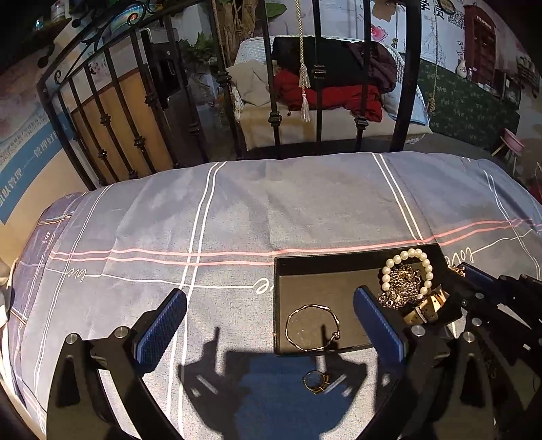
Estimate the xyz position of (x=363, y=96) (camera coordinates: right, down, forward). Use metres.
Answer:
(0.228, -0.321, 0.394)

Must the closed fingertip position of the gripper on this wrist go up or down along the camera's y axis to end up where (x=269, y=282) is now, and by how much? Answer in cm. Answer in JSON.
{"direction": "down", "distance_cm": 2.5}

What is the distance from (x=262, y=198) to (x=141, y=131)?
0.53 m

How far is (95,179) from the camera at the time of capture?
71.4cm

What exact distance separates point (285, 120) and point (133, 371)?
1015 mm

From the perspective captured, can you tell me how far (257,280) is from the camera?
0.751 feet

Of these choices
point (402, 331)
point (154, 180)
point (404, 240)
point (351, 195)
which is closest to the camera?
point (402, 331)

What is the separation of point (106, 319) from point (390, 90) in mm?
1423

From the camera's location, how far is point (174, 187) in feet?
1.13

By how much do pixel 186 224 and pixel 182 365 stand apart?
192 millimetres

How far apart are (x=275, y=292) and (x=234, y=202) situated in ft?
0.51

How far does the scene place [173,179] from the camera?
0.36 meters

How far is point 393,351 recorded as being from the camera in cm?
6.1

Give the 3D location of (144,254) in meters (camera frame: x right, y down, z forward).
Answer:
(-0.178, 0.037, 0.254)

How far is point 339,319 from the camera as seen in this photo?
0.633 ft

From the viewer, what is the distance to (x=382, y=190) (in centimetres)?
29.7

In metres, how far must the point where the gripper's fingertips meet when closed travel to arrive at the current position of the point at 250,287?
0.10

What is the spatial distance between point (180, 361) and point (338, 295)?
0.18m

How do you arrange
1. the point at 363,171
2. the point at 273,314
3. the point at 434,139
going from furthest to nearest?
the point at 434,139 > the point at 363,171 > the point at 273,314

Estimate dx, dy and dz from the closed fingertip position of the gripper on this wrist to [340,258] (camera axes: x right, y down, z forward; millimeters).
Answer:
(71, -4, 72)

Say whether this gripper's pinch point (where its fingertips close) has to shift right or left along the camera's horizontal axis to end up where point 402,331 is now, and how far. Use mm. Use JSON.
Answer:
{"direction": "right", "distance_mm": 56}

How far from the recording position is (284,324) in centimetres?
19.7

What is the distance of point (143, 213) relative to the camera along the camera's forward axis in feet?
1.00

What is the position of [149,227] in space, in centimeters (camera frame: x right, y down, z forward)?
(-18.9, -0.2, 28.5)

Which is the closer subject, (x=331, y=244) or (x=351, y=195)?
(x=331, y=244)

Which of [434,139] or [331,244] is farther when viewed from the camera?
[434,139]

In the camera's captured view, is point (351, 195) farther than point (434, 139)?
No
